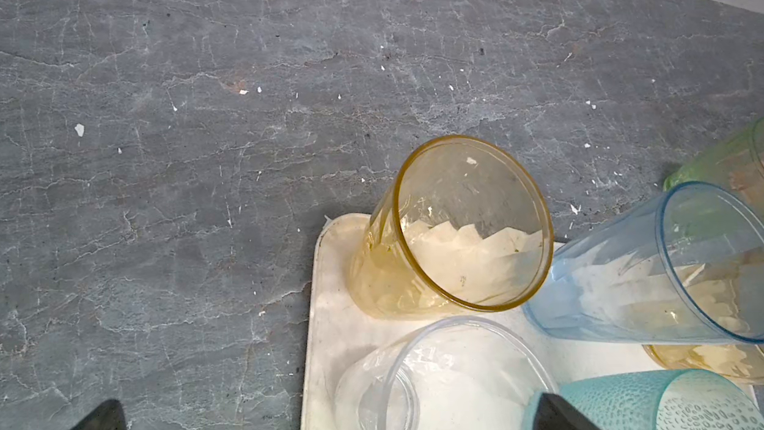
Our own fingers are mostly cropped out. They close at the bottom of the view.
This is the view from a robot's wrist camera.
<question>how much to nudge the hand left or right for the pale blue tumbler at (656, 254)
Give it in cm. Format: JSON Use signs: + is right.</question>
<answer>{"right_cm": 17.2}</answer>
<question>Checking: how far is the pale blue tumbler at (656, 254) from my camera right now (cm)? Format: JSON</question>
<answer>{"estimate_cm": 21.7}</answer>
